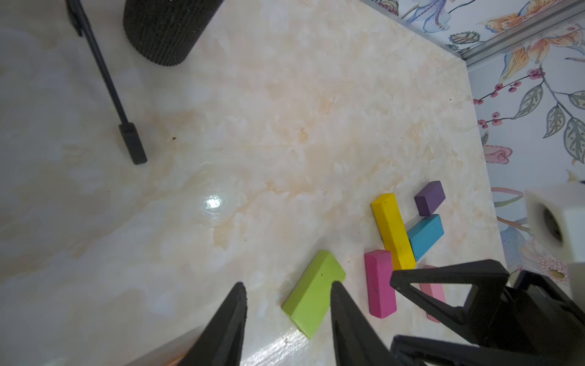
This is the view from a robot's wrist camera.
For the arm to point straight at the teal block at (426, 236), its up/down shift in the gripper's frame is 10.3cm down.
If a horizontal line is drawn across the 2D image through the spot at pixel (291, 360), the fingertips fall above it.
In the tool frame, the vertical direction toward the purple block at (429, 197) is down.
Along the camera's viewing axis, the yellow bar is 23.9cm out.
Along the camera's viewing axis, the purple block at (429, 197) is 29.7cm out.
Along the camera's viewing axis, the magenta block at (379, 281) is 21.6cm out.
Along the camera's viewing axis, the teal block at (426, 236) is 27.9cm out.
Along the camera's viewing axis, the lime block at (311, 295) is 17.0cm out.
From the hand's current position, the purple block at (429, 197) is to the right.
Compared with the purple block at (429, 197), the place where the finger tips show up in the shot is lower.
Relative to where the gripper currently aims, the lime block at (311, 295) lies 1.8cm to the right and 6.9cm down.
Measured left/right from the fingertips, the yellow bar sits 11.9cm to the right.
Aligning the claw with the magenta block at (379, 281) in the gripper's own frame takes 9.5cm to the right and 10.0cm down.
